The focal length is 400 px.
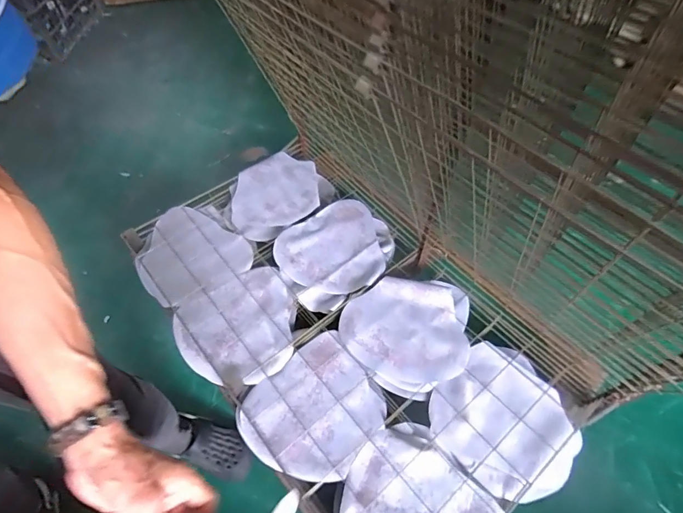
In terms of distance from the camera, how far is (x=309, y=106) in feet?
3.57

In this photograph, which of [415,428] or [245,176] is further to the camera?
[245,176]

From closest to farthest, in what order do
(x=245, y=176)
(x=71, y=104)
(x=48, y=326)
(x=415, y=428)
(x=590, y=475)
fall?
(x=48, y=326) → (x=415, y=428) → (x=590, y=475) → (x=245, y=176) → (x=71, y=104)

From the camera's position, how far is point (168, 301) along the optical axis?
1131 millimetres

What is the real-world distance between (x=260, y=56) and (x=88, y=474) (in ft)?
3.36

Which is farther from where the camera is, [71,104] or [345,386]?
[71,104]

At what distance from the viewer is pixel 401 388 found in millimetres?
1022

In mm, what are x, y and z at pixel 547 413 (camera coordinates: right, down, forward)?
(489, 373, 970)

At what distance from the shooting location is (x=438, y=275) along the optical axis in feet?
4.07

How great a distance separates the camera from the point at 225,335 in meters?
1.09

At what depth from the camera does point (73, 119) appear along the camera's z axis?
2.02 meters

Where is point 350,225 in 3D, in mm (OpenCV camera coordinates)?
(27, -100, 1283)

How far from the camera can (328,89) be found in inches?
35.43

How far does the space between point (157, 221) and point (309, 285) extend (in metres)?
0.53

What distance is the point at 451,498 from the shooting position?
2.858ft

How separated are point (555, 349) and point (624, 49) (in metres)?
0.70

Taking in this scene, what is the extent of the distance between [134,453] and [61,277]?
0.17 m

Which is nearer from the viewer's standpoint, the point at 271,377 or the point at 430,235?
the point at 271,377

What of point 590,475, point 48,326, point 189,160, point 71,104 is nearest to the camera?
point 48,326

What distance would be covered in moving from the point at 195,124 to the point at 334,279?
4.182ft

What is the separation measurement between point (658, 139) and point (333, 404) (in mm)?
821

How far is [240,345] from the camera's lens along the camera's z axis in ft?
3.52

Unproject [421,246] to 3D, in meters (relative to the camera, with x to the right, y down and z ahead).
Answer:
(0.252, -0.033, 1.276)
